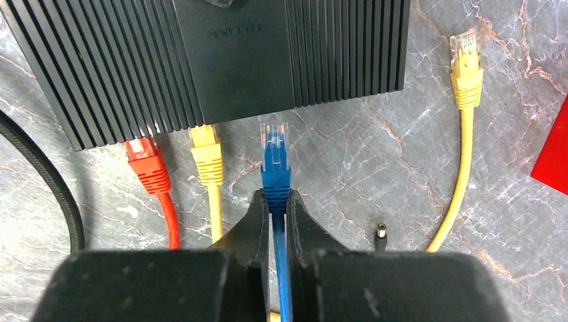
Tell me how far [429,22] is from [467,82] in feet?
0.130

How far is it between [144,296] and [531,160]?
0.880 ft

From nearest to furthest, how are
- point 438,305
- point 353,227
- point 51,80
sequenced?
point 438,305 < point 51,80 < point 353,227

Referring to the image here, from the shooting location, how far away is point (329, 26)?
4.40 inches

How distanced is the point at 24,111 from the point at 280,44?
115mm

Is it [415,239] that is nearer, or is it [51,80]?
[51,80]

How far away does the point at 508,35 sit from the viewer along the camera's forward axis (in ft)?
0.526

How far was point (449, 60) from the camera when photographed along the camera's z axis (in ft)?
0.521

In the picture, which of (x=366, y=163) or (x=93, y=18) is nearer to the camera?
(x=93, y=18)

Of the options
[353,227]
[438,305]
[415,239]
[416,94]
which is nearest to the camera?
[438,305]

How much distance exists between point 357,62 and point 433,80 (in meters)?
0.068

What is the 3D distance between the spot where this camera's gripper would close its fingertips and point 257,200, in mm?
28

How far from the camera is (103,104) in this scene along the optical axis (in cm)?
10.7

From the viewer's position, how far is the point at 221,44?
10.7cm

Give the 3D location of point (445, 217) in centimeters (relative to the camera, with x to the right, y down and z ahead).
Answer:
(12.3, 4.2, 21.6)

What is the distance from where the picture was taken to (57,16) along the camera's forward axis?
92 millimetres

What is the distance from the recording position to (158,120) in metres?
0.114

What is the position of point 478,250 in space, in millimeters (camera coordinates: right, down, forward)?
(169, 76, 248)

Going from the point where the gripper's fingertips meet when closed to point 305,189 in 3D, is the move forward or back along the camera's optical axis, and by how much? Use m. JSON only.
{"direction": "forward", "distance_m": 0.028}

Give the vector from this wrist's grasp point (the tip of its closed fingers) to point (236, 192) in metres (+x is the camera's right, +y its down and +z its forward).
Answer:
(-0.026, 0.000, 0.018)

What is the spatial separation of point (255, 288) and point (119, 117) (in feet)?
0.299

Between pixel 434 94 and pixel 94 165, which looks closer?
pixel 94 165

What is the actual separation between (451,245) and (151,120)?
24.2 centimetres

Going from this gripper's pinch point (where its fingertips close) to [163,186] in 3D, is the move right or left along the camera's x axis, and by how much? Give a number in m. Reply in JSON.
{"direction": "left", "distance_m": 0.057}

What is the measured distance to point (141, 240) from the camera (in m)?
0.168

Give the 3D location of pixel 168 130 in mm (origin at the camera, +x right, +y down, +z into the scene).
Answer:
(-46, -13, 117)

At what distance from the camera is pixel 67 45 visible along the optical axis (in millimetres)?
96
